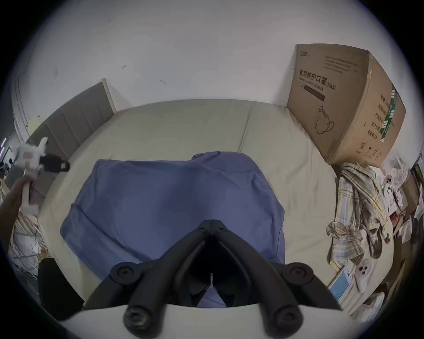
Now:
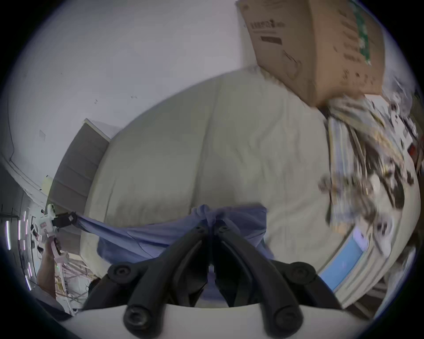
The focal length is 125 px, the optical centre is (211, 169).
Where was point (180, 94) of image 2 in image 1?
[209, 101]
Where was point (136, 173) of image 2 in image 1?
[141, 160]
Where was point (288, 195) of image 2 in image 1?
[305, 232]
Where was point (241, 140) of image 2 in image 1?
[272, 172]
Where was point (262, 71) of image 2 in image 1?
[291, 114]
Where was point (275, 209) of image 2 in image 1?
[294, 242]
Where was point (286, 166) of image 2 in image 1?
[306, 208]
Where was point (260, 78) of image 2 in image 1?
[289, 121]
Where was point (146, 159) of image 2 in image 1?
[158, 149]
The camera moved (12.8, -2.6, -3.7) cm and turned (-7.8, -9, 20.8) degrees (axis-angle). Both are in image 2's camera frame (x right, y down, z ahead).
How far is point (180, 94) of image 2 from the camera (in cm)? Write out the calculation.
Same point in image 1: (209, 101)
Lens distortion: too large to triangulate
Depth by eye ~ 74.4 cm
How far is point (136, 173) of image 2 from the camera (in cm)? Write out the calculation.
Same point in image 1: (141, 160)
Lens distortion: too large to triangulate
Depth by eye ~ 46.9 cm
